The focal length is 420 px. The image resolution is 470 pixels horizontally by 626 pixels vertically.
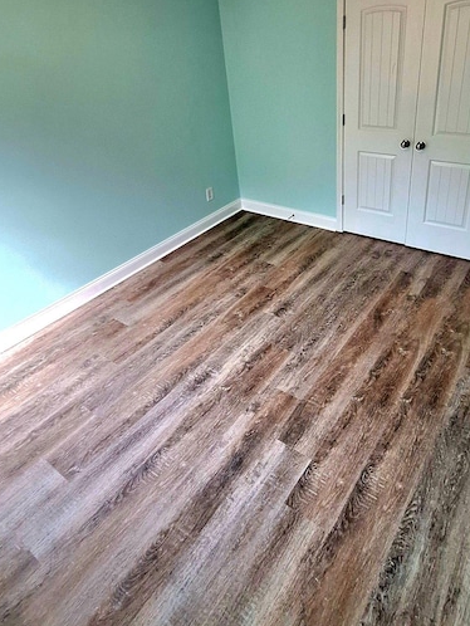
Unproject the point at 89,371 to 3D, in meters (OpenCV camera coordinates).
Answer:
(-0.83, 0.30, 2.66)

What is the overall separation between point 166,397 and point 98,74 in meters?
2.14

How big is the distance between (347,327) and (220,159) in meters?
2.12

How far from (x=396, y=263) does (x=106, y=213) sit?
87.8 inches

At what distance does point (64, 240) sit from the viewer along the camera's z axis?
2977mm

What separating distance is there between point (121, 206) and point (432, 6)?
257 cm

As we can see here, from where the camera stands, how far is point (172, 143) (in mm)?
3334

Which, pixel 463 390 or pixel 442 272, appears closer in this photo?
pixel 463 390

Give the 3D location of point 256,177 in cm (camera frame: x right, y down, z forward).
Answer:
(22, -135, 394)

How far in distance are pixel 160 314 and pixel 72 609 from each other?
1643 millimetres

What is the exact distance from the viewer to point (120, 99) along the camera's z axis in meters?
2.86

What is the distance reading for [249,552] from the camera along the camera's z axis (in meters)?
1.75

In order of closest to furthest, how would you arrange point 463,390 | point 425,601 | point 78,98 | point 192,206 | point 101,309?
1. point 425,601
2. point 463,390
3. point 78,98
4. point 101,309
5. point 192,206

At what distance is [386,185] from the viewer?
314 centimetres

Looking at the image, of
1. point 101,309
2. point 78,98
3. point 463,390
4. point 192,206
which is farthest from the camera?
point 192,206

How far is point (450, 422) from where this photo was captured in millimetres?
2029

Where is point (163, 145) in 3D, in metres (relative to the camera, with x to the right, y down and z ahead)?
(-0.57, -1.38, 3.27)

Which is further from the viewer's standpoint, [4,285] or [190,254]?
[190,254]

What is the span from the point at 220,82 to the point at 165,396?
2.72m

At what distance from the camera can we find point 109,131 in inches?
114

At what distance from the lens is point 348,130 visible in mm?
3071

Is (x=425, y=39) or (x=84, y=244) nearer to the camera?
(x=425, y=39)

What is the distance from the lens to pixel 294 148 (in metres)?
3.50
